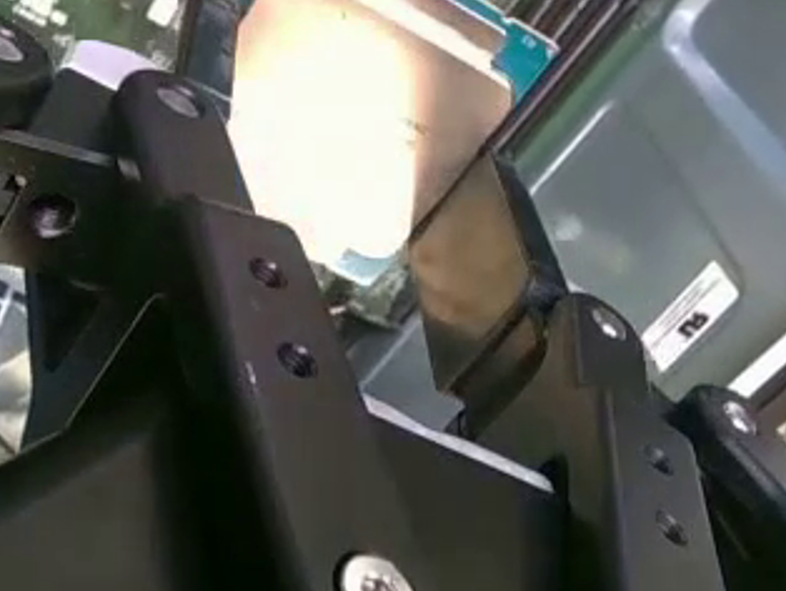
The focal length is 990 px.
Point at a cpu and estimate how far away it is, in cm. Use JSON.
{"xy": [356, 123], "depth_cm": 14.8}
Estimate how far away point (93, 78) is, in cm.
11.9
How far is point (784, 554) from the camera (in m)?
0.099
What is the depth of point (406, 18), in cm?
14.4
